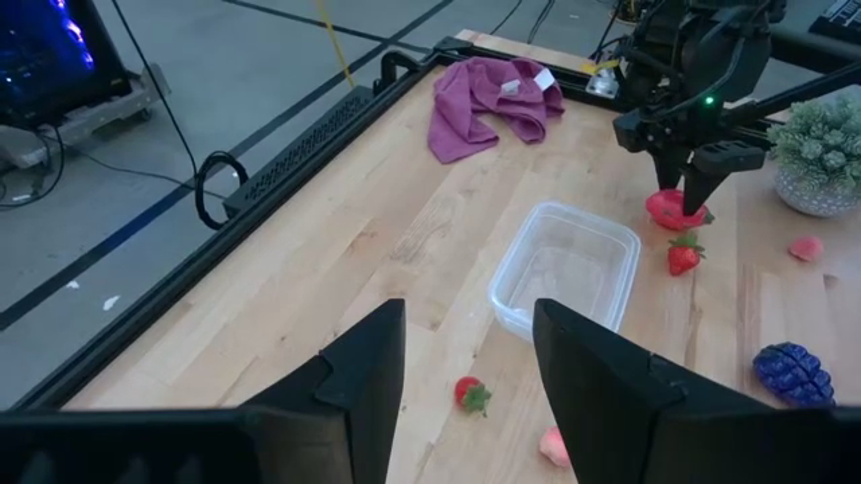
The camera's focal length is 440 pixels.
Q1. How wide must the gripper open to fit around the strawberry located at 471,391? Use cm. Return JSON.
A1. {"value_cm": 2.9}

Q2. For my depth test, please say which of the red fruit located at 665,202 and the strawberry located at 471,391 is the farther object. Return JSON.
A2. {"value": "red fruit"}

